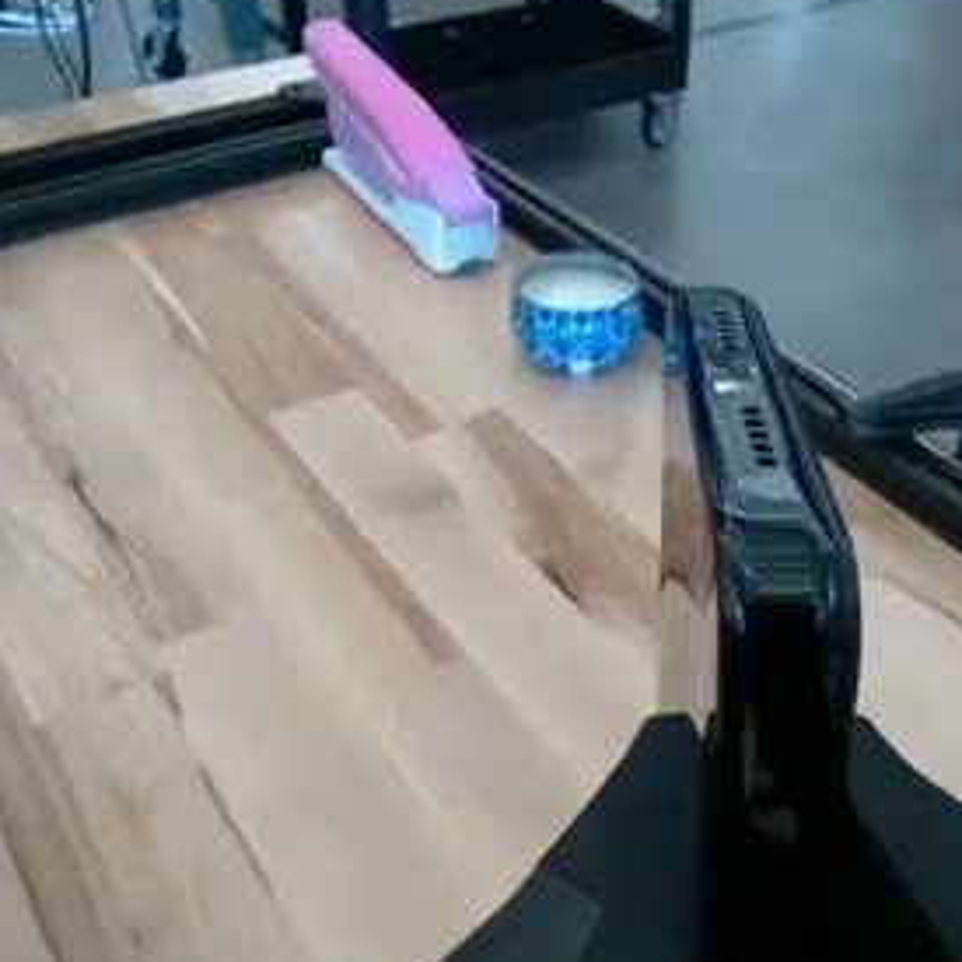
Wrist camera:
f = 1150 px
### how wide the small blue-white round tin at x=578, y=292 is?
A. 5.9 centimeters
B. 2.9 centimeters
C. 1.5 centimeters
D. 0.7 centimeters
A. 5.9 centimeters

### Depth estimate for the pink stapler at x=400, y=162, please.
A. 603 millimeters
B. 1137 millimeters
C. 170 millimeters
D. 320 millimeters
A. 603 millimeters

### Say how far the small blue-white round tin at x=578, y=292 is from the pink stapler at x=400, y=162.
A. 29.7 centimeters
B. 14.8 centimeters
B. 14.8 centimeters

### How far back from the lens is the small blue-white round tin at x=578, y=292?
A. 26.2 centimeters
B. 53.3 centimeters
B. 53.3 centimeters

